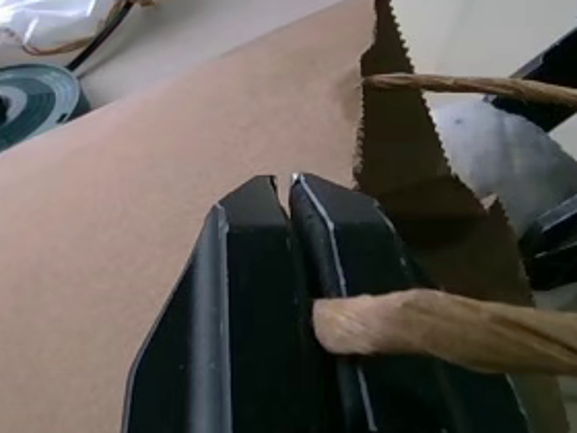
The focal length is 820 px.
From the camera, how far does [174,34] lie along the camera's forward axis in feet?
1.676

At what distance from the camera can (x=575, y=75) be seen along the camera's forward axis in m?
0.288

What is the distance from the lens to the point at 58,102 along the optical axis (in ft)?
1.427

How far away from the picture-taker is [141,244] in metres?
0.165

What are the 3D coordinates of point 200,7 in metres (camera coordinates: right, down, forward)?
(-0.059, -0.140, 0.534)

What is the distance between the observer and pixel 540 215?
0.861ft

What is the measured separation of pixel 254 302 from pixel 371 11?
0.422ft

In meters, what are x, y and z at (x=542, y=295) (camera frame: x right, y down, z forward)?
(0.087, 0.027, 0.289)

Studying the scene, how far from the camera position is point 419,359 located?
0.205 ft

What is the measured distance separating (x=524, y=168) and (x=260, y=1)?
1.015ft

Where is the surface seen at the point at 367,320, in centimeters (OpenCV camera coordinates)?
(0.6, 0.8, 6.3)

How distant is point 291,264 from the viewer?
72mm

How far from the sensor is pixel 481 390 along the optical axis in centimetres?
6.3

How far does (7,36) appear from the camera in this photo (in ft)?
1.593
